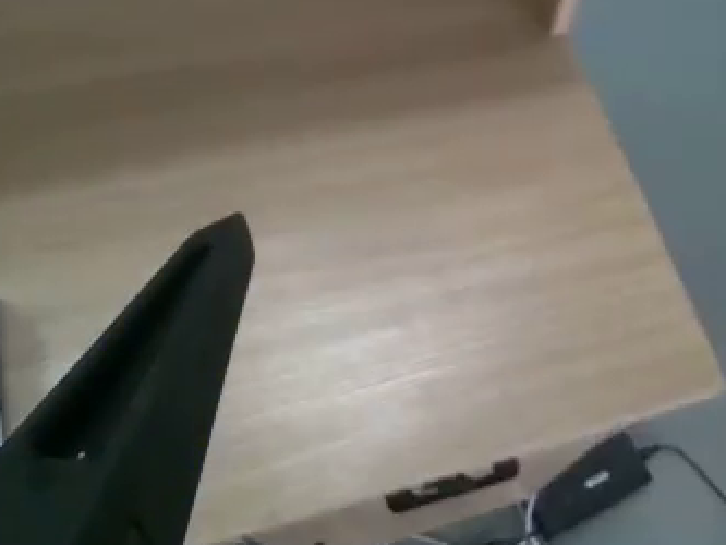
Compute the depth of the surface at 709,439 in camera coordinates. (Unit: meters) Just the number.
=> 1.243
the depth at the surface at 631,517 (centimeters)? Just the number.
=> 118.9
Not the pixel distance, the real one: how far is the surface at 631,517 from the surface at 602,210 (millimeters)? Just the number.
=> 852
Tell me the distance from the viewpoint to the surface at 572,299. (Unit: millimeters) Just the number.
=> 509
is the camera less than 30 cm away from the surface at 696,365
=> No.
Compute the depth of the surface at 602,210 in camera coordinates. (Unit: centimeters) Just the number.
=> 54.3
